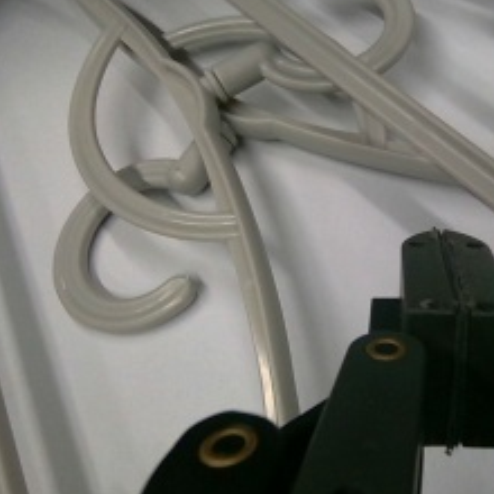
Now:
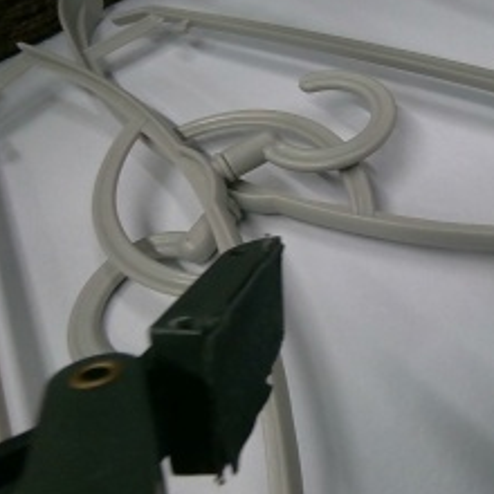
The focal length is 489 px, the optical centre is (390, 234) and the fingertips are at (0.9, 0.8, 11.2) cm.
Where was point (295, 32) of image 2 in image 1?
out of view
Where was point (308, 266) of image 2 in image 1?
[313, 201]
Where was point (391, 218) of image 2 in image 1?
[407, 150]
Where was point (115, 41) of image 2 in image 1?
out of view
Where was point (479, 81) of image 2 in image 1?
out of view
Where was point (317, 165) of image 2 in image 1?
[322, 84]
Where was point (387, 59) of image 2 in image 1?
out of view
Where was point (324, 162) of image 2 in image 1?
[330, 82]
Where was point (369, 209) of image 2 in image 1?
[381, 138]
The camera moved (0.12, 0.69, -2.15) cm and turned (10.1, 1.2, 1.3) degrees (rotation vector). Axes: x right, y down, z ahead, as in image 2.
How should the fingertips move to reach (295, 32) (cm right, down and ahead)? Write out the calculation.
Same point in image 1: out of view, so can't triangulate
Depth ≈ 27.0 cm
Right of the camera ≈ -5.3 cm
Down from the camera ≈ -11.3 cm
From the fingertips = (right, down, depth) − fingertips = (-5.3, -11.3, 27.0) − (0.9, 0.8, 11.2) = (-6.2, -12.1, 15.8) cm
Would the fingertips close on that exact spot? no
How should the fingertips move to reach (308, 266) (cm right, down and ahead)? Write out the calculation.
Same point in image 1: (313, 201)
Lens distortion: small
Corrected for the turn = (313, 201) rotated by (-10.1, -1.2, -1.3) degrees = (302, 289)
Parallax in y = 289 − 266 = 23 px
Pixels from centre = 289 − 234 = 55 px
Depth = (focal length × move down − pixels from centre × move ahead) / parallax = (489 × 0.69 − 55 × (-2.15)) / 23 = (337.41 − (-118.25)) / 23 = 455.66 / 23 = 19.8 cm
Right of the camera = (x − centre x) × depth / focal length = (308 − 390) × 19.8 / 489 = -3.3 cm
Down from the camera = (y − centre y) × depth / focal length = (266 − 234) × 19.8 / 489 = 1.3 cm
From the fingertips = (right, down, depth) − fingertips = (-3.3, 1.3, 19.8) − (0.9, 0.8, 11.2) = (-4.2, 0.5, 8.6) cm
Would the fingertips close on that exact spot? no
